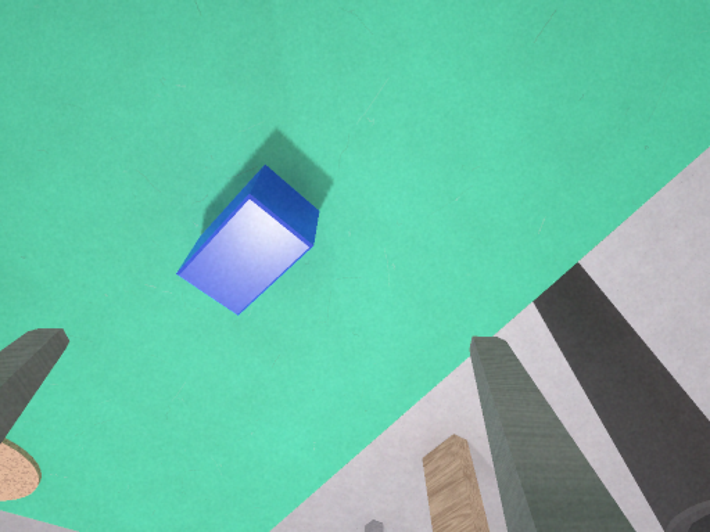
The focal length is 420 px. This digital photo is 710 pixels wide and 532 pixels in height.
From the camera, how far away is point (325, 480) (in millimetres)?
365

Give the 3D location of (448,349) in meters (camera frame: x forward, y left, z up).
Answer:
(0.281, -0.062, -0.056)

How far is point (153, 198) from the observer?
0.730 ft

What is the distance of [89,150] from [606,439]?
2044mm

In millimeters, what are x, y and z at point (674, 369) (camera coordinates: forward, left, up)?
(1494, -1129, -365)

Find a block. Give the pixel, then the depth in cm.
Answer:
[251, 241], 19.1 cm

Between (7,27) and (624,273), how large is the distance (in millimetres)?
1461

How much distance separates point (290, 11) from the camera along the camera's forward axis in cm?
17.7

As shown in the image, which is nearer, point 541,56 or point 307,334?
point 541,56

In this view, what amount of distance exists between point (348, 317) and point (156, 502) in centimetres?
28.0

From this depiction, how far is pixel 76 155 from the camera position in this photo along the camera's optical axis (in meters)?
0.210

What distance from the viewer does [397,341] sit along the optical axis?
277 millimetres

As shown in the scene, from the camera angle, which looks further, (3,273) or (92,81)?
(3,273)

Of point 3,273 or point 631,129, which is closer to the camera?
point 631,129

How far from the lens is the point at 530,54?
185 mm

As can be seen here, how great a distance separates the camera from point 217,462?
1.151ft

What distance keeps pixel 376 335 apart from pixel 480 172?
0.121 metres

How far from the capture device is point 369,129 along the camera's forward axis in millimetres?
203
